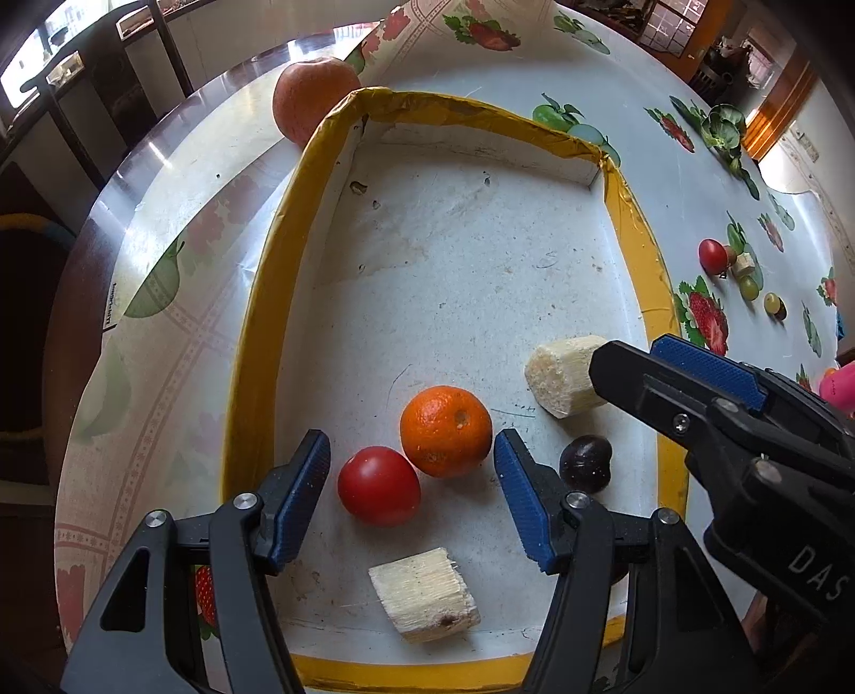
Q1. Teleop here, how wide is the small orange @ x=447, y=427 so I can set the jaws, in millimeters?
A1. The small orange @ x=447, y=427 is approximately 34 mm in width.

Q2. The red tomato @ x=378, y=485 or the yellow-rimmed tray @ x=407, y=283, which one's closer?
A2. Looking at the yellow-rimmed tray @ x=407, y=283 and the red tomato @ x=378, y=485, what sits nearer the lens is the red tomato.

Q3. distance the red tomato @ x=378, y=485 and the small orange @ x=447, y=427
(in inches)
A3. distance from the red tomato @ x=378, y=485 to the small orange @ x=447, y=427 is roughly 1.2 in

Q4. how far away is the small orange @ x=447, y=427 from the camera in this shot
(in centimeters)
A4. The camera is separated from the small orange @ x=447, y=427 by 11.3 cm.

